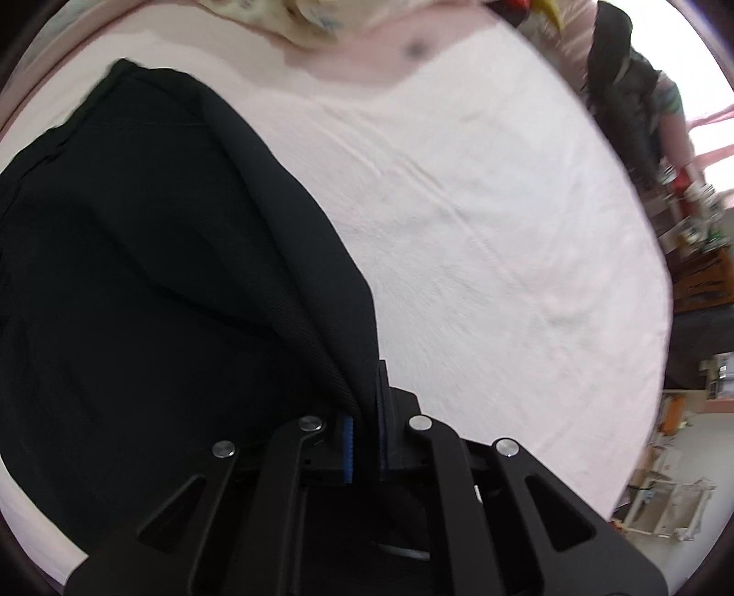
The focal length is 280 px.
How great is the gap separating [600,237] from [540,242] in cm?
24.9

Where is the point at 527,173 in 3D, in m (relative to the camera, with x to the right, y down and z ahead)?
(0.231, -0.181, 0.328)

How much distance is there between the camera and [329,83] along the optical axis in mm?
231

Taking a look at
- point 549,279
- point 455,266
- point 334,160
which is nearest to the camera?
point 334,160

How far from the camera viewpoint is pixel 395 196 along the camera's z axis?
0.246m

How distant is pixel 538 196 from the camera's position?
330 mm

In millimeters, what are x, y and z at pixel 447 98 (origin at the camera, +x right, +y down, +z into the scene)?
(105, -262, 289)

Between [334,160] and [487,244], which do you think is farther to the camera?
[487,244]

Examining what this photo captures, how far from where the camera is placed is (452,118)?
0.286 m

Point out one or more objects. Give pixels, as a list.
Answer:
- black pants (152, 284)

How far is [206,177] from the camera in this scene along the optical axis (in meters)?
0.147

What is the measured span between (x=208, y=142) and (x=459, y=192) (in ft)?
0.798

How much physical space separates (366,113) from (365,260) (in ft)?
0.519

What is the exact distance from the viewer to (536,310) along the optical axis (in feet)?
0.998

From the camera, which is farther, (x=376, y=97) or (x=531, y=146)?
(x=531, y=146)

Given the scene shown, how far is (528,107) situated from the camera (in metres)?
0.366

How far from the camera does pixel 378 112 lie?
24.9 centimetres

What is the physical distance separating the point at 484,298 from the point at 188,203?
271mm
